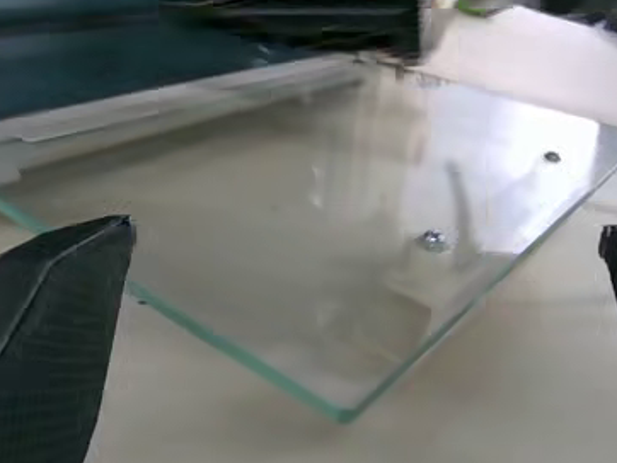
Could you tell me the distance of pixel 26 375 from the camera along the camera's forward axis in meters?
0.066

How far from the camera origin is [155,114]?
9.27 inches

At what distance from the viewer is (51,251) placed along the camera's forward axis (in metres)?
0.078

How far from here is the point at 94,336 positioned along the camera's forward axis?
8.4 cm

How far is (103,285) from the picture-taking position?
8.9 cm

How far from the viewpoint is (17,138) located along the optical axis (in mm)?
206

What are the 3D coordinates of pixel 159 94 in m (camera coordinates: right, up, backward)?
(-0.053, 0.049, -0.238)

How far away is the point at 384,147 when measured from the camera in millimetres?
341

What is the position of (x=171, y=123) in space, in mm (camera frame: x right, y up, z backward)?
(-49, 39, -242)

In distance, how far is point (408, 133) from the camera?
36.1 cm

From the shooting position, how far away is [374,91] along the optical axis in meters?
0.404
